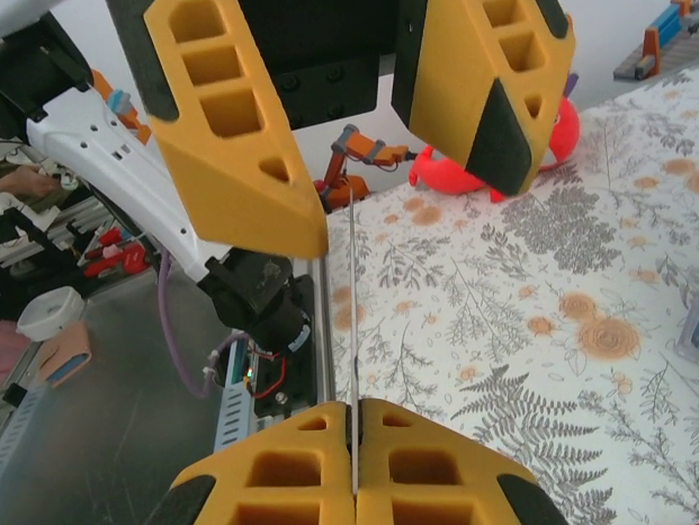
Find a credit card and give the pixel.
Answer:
[352, 331]

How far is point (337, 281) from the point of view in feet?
1.905

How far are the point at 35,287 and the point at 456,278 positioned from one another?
1.007 metres

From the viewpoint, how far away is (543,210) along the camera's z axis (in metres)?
0.519

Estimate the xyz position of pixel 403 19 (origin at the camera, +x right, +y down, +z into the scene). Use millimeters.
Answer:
(17, -76, 139)

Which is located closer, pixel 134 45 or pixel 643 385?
pixel 134 45

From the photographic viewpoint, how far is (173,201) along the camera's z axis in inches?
16.19

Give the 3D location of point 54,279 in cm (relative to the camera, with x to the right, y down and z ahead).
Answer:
(-64.9, 3.8, 97.2)

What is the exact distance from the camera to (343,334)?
0.508 meters

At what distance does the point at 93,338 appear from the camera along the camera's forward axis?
0.723 metres

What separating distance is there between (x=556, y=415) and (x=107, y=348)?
2.086ft

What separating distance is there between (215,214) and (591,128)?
2.076ft

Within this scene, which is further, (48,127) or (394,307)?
(394,307)

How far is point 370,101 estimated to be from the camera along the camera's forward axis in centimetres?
16.6

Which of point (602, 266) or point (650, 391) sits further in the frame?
point (602, 266)

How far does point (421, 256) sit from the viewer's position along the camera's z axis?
54.9 centimetres

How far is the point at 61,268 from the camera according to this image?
985mm

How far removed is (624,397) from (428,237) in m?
0.291
